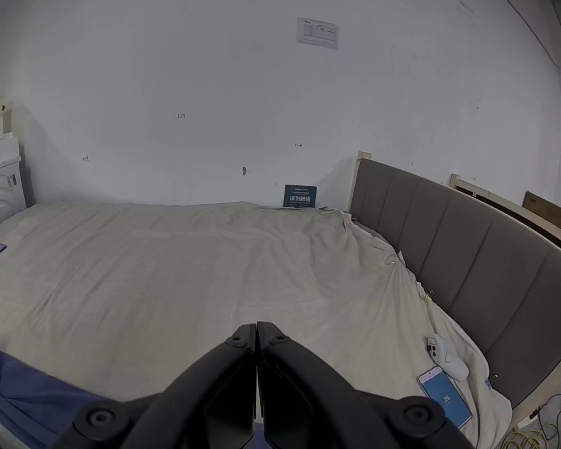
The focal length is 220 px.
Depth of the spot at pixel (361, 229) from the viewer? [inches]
Approx. 35.2in

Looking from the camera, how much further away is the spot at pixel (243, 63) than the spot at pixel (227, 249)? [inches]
Approx. 8.6in

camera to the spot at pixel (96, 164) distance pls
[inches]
Approx. 38.7in

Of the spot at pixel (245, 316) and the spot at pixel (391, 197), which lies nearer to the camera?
The spot at pixel (245, 316)

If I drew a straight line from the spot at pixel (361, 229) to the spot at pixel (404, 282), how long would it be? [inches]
Approx. 13.8in

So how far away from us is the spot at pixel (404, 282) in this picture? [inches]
Approx. 22.7in

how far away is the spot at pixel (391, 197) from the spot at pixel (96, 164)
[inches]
Approx. 60.1in

